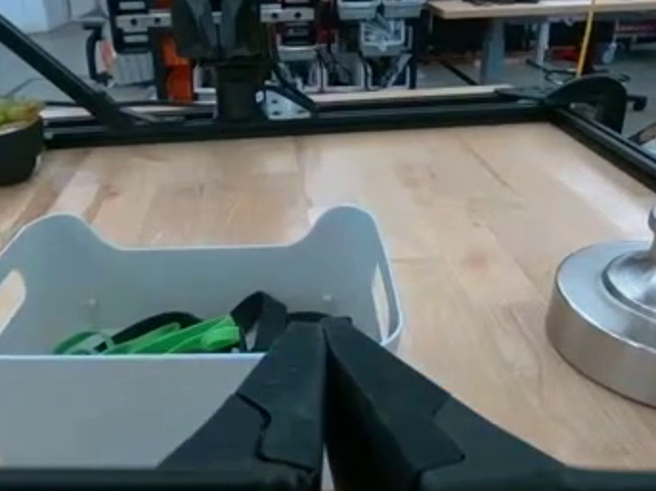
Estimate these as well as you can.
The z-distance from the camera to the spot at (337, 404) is 8.6 cm.
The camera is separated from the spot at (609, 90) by 74.8 cm.
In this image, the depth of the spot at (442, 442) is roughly 6.4 cm.
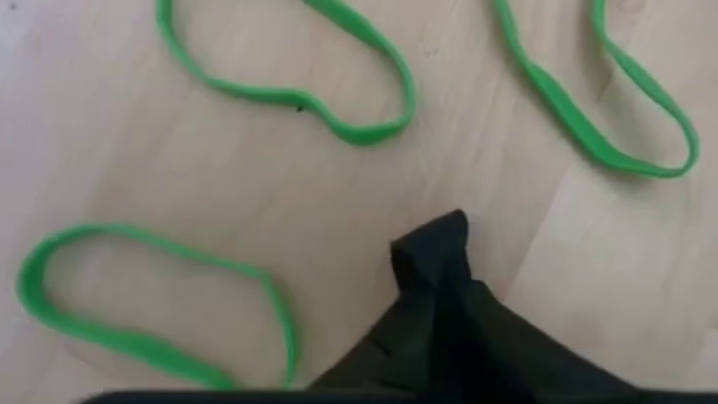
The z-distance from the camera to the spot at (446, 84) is 10.9 cm.
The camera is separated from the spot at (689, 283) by 10.0 cm.
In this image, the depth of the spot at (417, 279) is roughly 10.0 cm.
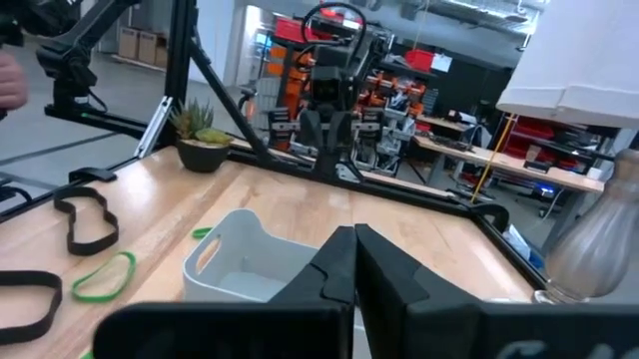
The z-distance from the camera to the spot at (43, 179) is 201.9 cm.
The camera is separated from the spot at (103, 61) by 489.1 cm.
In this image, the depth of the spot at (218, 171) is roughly 65.2 cm.
